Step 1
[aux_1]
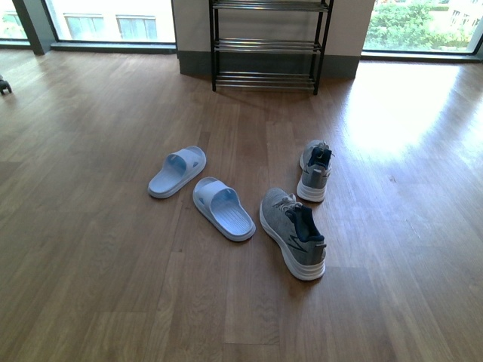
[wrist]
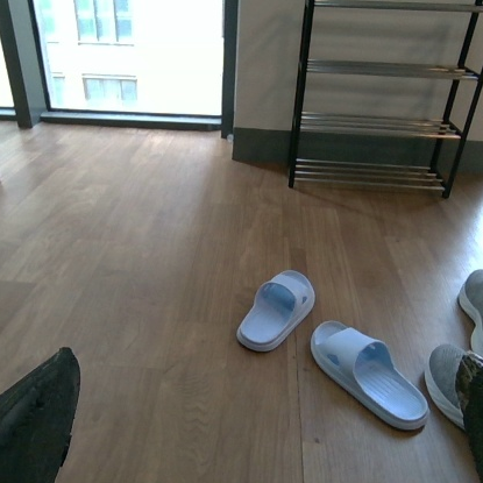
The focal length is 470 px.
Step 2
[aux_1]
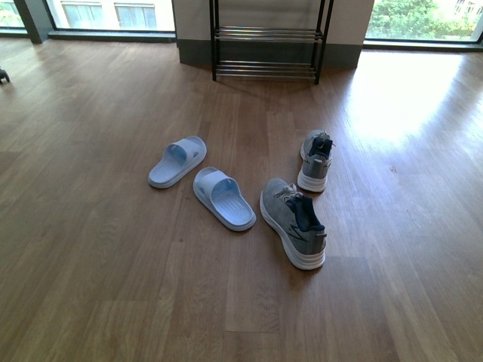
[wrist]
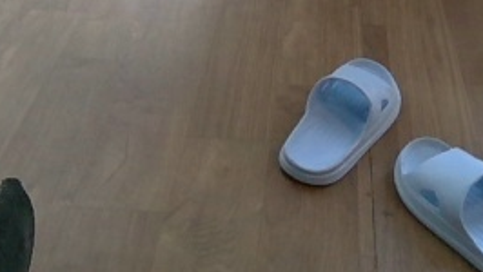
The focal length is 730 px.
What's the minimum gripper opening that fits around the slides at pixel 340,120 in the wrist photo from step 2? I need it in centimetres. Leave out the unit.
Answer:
9.9
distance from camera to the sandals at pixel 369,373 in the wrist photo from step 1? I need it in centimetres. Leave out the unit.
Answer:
72.1
